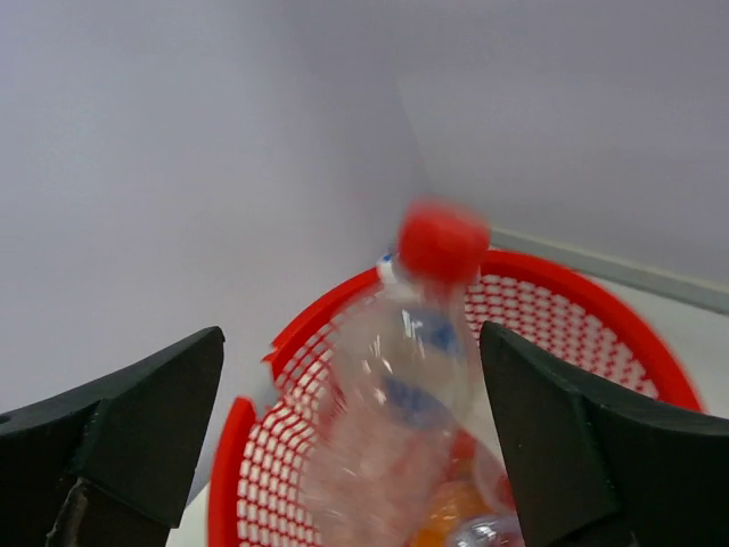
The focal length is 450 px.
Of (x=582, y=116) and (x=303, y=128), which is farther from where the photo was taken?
(x=303, y=128)

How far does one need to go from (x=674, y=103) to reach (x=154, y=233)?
459mm

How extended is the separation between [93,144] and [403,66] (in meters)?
0.35

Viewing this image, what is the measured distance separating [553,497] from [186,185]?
1.328 feet

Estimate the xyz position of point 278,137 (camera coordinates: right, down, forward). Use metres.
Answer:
(-0.091, -0.144, 0.466)

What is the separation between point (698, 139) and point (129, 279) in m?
0.51

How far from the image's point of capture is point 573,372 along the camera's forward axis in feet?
0.33

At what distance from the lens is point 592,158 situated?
452 millimetres

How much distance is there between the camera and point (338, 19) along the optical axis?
0.47m

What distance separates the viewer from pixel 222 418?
1.727ft

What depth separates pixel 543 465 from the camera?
3.88 inches

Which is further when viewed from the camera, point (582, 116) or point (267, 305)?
point (267, 305)

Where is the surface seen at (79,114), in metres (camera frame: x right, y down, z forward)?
(-0.222, -0.125, 0.343)

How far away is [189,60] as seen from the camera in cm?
38.5

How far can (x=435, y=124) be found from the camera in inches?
22.38

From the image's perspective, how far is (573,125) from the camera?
1.446ft

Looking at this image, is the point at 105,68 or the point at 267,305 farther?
the point at 267,305
